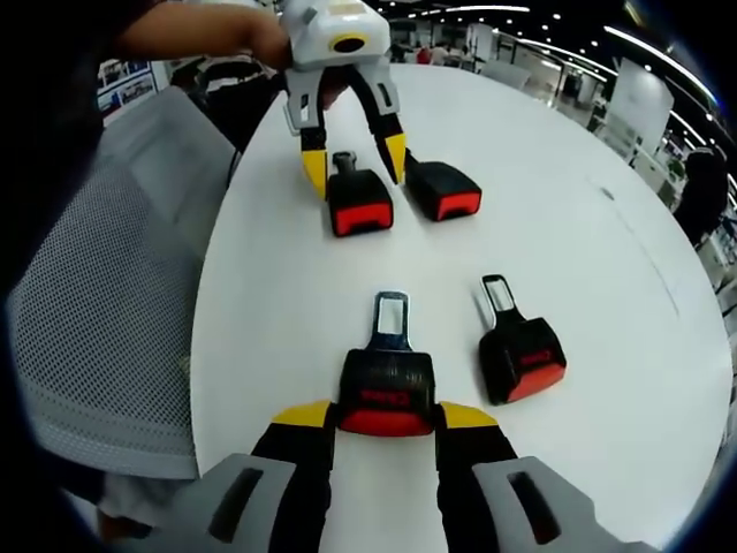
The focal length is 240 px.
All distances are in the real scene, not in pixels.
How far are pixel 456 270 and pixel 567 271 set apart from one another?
12.3 cm

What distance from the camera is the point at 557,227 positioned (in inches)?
8.54

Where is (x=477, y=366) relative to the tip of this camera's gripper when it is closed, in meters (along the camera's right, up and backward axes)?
(0.063, 0.008, -0.021)

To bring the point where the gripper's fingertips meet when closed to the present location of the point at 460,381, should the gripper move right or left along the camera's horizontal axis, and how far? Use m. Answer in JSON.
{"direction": "right", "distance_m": 0.050}

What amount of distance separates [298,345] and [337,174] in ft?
0.531

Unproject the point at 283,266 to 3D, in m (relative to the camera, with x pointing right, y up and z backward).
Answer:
(-0.076, 0.016, -0.193)

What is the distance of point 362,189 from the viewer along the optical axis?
0.635 ft

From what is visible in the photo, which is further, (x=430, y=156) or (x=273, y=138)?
(x=273, y=138)

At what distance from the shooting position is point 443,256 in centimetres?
19.4

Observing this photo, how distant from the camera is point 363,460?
0.118m

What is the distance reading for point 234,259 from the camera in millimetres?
200

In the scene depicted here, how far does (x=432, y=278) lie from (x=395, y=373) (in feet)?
0.297

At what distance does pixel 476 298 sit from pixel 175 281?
27.4cm

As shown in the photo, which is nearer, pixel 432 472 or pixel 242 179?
pixel 432 472

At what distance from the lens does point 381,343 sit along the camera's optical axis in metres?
0.148

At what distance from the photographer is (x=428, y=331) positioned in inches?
6.35

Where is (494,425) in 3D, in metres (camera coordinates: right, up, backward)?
(0.046, -0.054, -0.076)

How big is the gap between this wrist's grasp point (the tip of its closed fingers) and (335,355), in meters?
0.045

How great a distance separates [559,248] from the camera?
0.201m

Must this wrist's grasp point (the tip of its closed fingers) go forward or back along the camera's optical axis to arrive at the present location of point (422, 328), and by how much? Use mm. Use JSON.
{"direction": "forward", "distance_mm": 37}

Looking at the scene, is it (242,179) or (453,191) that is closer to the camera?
(453,191)

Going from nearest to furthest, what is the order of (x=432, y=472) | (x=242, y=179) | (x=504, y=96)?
(x=432, y=472) < (x=242, y=179) < (x=504, y=96)

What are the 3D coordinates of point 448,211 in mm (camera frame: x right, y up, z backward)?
(64, 66, -203)

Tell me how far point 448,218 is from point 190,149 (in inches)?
13.86

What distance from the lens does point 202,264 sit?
8.93 inches

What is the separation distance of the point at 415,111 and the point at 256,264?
1.406ft

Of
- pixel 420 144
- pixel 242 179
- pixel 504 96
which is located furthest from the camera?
pixel 504 96
